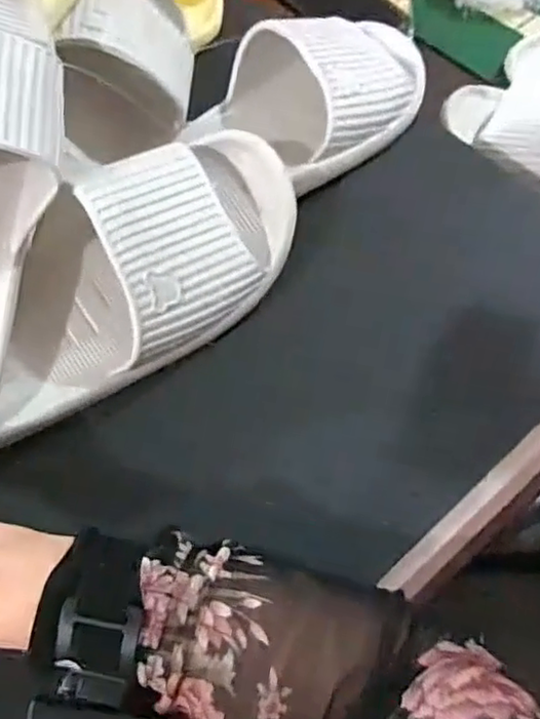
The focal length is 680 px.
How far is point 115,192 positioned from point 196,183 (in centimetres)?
5.6

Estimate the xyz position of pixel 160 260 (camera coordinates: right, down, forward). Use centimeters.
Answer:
(-6.4, -5.6, 39.5)

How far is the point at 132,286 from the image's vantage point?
38.2cm

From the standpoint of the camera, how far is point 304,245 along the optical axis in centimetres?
47.0

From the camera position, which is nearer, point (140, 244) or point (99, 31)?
point (140, 244)

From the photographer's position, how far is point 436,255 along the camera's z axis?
0.476 m

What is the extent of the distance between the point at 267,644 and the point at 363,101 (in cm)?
38.8

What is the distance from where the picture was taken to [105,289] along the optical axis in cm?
43.1

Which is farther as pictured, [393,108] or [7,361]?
[393,108]

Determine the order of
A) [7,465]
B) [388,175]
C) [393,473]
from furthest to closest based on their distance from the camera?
[388,175] > [393,473] > [7,465]

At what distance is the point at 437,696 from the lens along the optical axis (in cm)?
26.6

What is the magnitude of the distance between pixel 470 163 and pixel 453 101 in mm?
214

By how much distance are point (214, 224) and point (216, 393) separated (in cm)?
10.3

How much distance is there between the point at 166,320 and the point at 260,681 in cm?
20.7

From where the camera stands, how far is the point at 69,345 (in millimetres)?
417

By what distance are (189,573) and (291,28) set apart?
40.0cm

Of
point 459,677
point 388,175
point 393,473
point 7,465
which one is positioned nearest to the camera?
point 459,677

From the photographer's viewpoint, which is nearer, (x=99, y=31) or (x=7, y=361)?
(x=7, y=361)

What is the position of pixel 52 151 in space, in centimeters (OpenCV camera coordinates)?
(-11.5, -10.8, 36.5)

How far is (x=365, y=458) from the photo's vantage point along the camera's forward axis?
0.423 meters

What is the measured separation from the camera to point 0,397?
15.16 inches

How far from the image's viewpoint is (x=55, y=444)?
39.8 centimetres

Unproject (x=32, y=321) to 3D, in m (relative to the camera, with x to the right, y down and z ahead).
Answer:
(-0.145, -0.022, 0.409)
